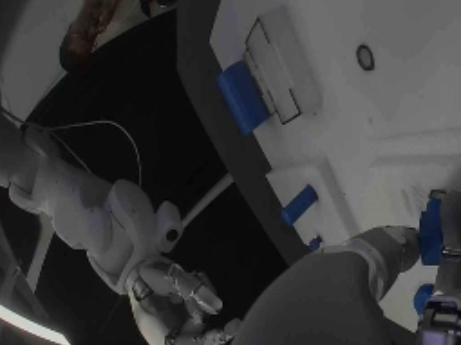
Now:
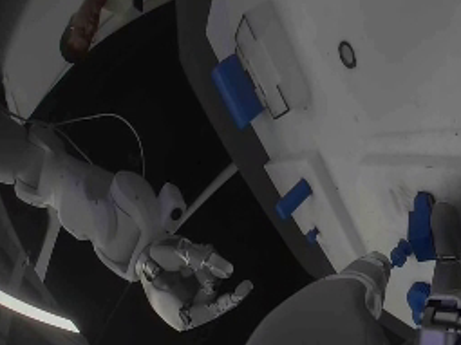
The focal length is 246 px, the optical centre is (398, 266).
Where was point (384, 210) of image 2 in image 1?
[394, 212]
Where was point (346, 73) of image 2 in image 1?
[362, 75]
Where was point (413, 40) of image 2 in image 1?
[433, 44]
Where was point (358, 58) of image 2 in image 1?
[377, 61]
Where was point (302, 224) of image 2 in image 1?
[304, 234]
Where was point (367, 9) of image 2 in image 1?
[389, 14]
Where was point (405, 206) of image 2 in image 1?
[417, 206]
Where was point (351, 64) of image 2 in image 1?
[369, 66]
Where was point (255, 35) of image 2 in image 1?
[270, 39]
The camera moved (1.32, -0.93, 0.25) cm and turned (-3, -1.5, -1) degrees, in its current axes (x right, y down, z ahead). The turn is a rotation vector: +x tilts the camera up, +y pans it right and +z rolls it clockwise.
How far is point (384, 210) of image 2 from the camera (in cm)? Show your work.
In image 1: (394, 212)
Lens distortion: too large to triangulate
Depth by eye ≈ 18.2 cm
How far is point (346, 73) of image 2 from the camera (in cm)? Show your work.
In image 1: (362, 75)
Lens distortion: too large to triangulate
Depth by eye ≈ 11.8 cm
